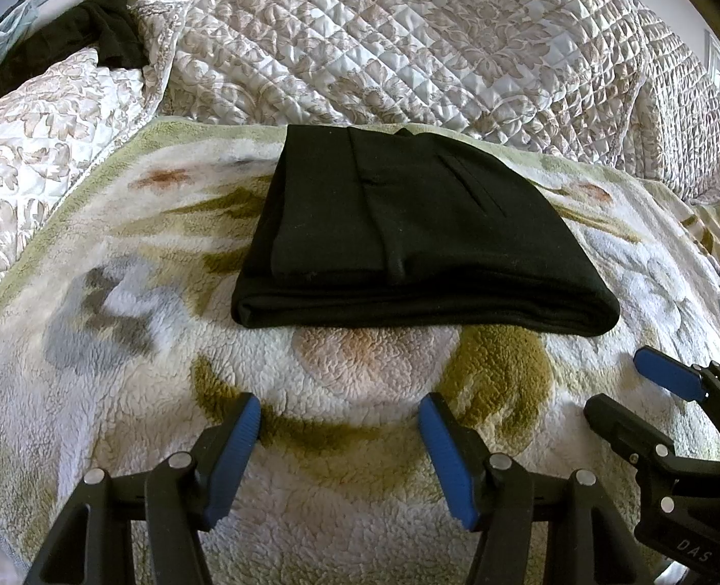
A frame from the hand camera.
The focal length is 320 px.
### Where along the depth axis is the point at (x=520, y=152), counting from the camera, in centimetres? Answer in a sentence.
The estimated depth of the point at (x=520, y=152) from the camera is 38 centimetres.

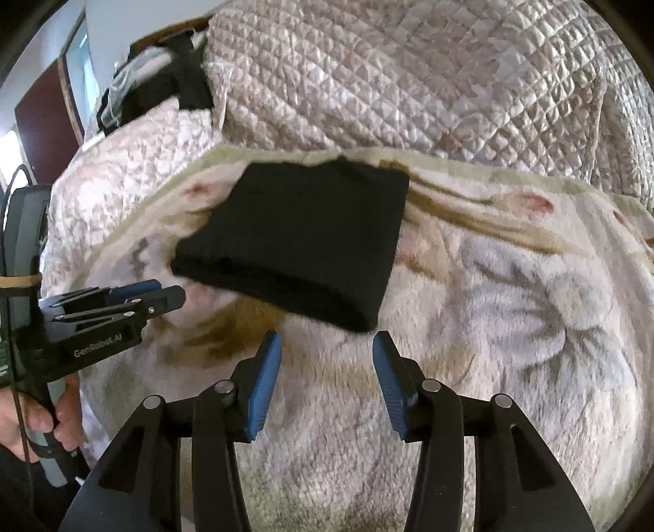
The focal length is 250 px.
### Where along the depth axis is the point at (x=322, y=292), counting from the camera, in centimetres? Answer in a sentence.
The estimated depth of the point at (x=322, y=292) from the camera is 15 centimetres.

